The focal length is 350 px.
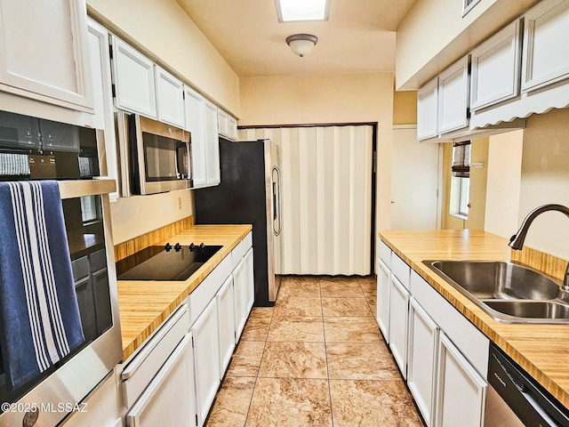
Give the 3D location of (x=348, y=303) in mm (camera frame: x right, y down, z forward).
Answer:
(675, 958, 3734)

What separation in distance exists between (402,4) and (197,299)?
239 cm

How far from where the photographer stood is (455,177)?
5.02 m

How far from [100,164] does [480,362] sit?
140 centimetres

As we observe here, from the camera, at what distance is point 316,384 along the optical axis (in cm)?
234

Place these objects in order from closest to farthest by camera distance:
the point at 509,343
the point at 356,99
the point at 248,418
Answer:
the point at 509,343 → the point at 248,418 → the point at 356,99

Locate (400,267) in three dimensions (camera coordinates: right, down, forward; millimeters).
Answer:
(765, 355, 2318)

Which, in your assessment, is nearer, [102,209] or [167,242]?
[102,209]

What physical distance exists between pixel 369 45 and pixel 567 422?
3227 millimetres

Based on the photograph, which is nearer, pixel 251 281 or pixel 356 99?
pixel 251 281

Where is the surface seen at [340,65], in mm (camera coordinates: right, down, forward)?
(618, -1646, 3910)

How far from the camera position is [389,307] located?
261 centimetres

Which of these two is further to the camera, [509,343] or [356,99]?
[356,99]

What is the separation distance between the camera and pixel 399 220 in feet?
18.4

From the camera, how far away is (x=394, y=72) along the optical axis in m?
4.21

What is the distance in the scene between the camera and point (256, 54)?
11.4 ft

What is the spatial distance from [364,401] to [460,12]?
2.23 m

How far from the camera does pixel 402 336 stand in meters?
2.28

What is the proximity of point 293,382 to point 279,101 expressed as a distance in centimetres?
320

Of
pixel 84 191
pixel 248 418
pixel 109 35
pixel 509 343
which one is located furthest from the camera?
pixel 248 418

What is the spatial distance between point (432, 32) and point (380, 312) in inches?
83.5

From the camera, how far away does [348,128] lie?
4363 mm

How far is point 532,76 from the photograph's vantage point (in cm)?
144
